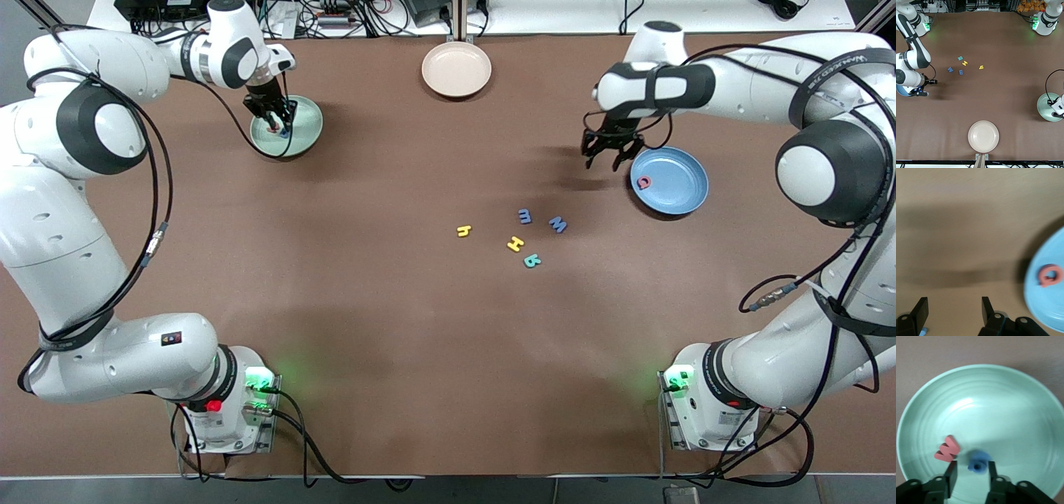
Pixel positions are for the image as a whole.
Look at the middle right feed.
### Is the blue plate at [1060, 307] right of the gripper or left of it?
right

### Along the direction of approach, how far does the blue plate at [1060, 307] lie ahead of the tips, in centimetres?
5.0

